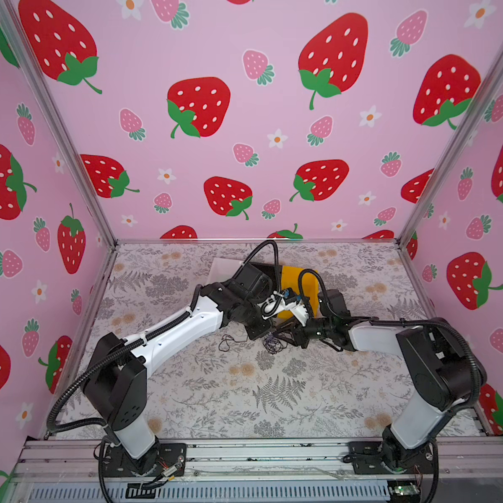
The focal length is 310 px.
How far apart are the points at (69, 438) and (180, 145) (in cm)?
88.4
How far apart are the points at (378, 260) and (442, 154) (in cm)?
40.6
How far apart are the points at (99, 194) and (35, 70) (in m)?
0.398
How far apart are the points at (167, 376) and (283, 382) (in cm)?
33.7
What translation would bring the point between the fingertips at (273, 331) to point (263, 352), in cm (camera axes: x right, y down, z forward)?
-2.9, 7.1, 3.0
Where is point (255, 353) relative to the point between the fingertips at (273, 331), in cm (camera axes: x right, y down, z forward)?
-5.3, 7.4, 2.9
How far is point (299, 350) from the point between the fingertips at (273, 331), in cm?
11.2
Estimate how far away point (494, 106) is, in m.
0.829
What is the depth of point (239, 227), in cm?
122.1
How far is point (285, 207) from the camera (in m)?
1.153
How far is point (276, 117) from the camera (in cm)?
90.5
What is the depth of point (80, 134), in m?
0.936
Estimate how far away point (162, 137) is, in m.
0.946
